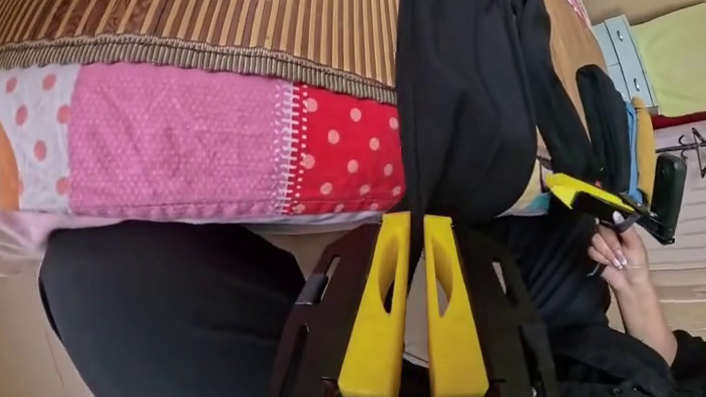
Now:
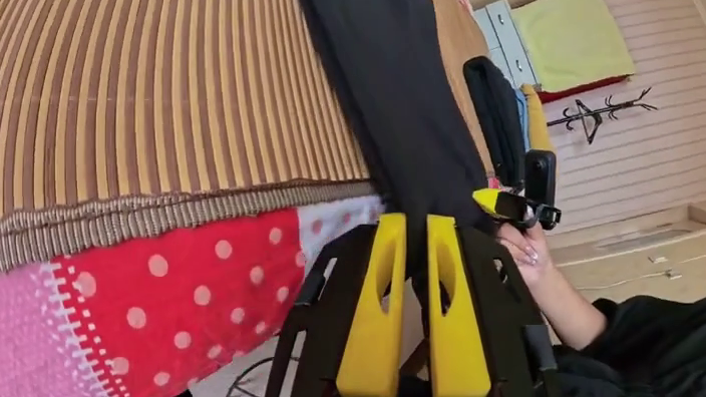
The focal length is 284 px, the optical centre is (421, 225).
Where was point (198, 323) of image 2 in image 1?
[359, 160]
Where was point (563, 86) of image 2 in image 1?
[679, 112]
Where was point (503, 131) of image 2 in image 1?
[610, 138]
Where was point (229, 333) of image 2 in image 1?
[372, 181]
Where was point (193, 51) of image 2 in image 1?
[381, 12]
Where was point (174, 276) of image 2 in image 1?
[357, 124]
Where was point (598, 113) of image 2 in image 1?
out of view
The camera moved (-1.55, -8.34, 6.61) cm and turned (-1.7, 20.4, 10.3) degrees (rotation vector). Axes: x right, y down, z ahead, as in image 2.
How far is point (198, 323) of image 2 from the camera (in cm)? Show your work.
In image 1: (359, 160)
Lens distortion: too large to triangulate
Depth ≈ 10.5 cm
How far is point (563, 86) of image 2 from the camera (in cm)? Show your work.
In image 1: (679, 112)
Lens distortion: too large to triangulate
Depth ≈ 228.1 cm
